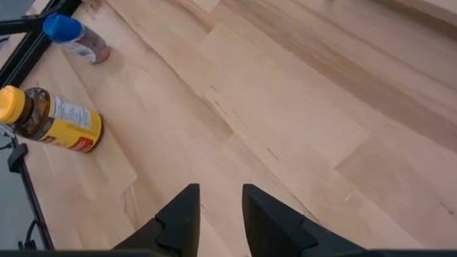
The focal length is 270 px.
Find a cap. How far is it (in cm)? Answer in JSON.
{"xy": [10, 100], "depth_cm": 32.4}
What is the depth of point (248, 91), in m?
0.32
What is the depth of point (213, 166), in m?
0.32
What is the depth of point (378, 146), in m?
0.24
